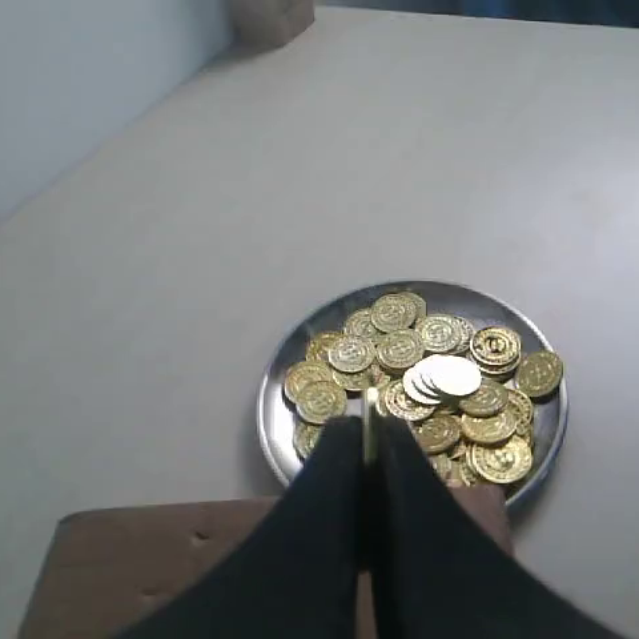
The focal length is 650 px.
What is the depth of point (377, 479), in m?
0.098
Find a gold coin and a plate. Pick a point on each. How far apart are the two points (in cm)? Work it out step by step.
Gold coin: at (320, 402), depth ≈ 44.5 cm
Plate: at (482, 309), depth ≈ 48.4 cm
Difference across the image ≈ 13.3 cm
Depth difference = 48.4 − 44.5 = 3.9 cm
Total distance = √(difference across the image² + depth difference²) = √(13.3² + 3.9²) = 13.9 cm
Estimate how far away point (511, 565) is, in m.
0.073
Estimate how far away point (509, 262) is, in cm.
52.9
